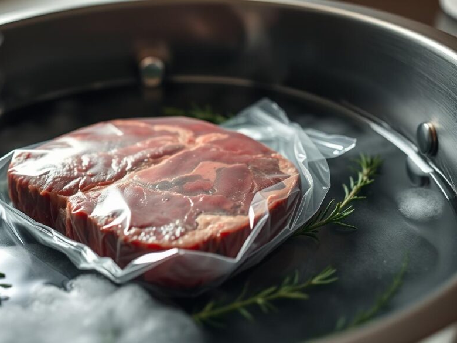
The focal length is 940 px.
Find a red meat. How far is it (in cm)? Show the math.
Pixel: (152, 187)
Edge pixels: (10, 184), (296, 189)
Apparent span = √((296 − 10)² + (189 − 184)²) = 286 px
Physical span ≈ 13.8 cm
Depth = focal length × physical span ÷ apparent span = 940 × 13.8 ÷ 286 = 45.4 cm
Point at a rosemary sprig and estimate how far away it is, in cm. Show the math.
Pixel: (264, 296)
Edge pixels: (192, 318), (334, 275)
Apparent span = √((334 − 192)² + (318 − 275)²) = 148 px
Physical span ≈ 6.5 cm
Depth = focal length × physical span ÷ apparent span = 940 × 6.5 ÷ 148 = 41.3 cm
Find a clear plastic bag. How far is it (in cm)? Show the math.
Pixel: (208, 228)
Edge pixels: (4, 216), (328, 186)
Apparent span = √((328 − 4)² + (216 − 186)²) = 325 px
Physical span ≈ 15.2 cm
Depth = focal length × physical span ÷ apparent span = 940 × 15.2 ÷ 325 = 44.0 cm
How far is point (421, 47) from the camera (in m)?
0.524
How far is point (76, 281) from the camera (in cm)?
42.5
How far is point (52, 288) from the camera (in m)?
0.423
